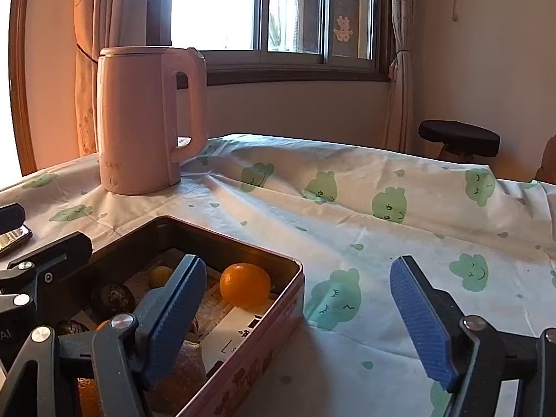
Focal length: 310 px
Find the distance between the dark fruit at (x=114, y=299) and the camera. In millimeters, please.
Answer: 185 millimeters
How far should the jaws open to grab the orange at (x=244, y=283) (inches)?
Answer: 1.5 inches
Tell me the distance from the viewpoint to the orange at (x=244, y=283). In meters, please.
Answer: 0.214 meters
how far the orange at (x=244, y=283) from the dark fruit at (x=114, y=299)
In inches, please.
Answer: 4.0 inches
